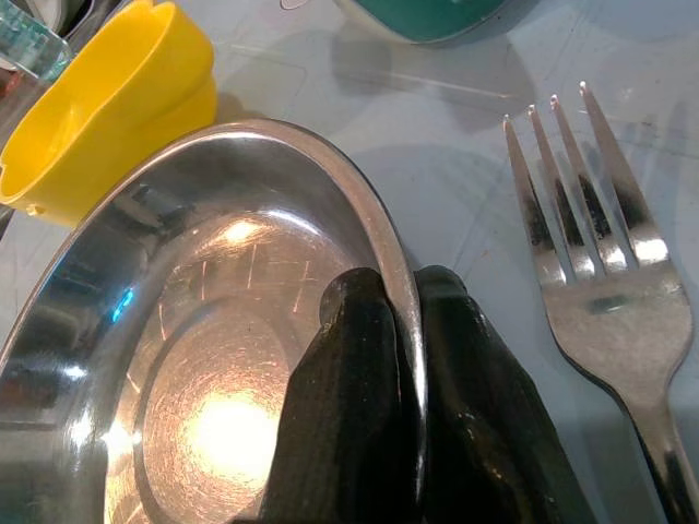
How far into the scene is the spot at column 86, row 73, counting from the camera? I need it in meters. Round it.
0.24 meters
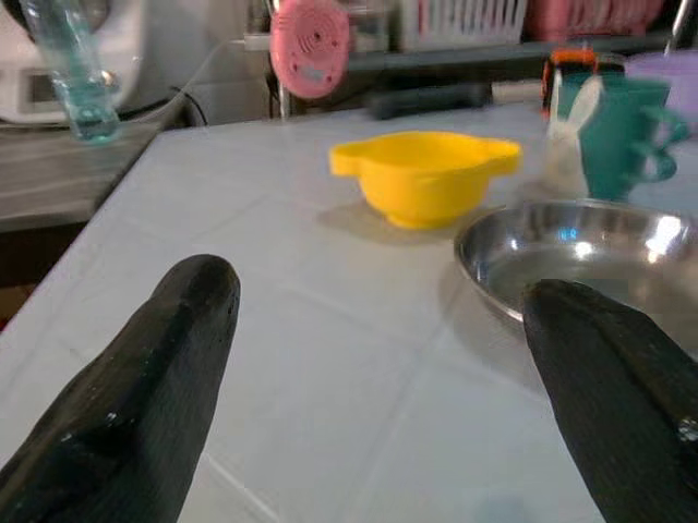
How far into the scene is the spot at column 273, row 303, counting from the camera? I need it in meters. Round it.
0.28 meters
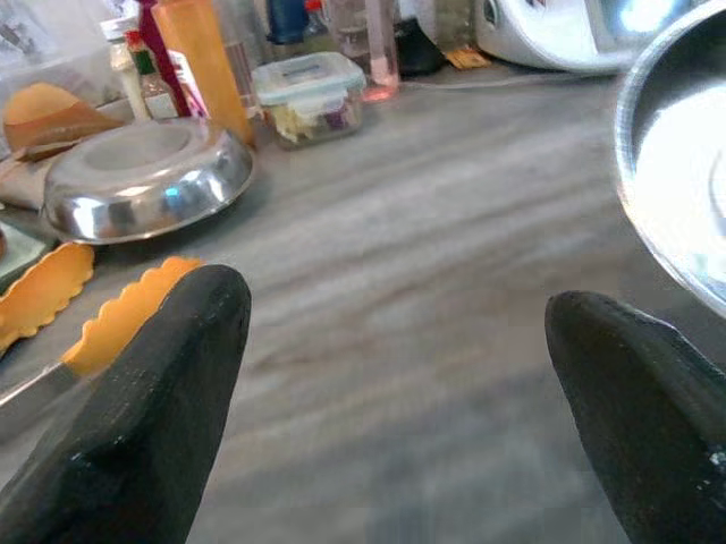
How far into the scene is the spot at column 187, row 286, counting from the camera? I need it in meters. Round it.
0.09 meters
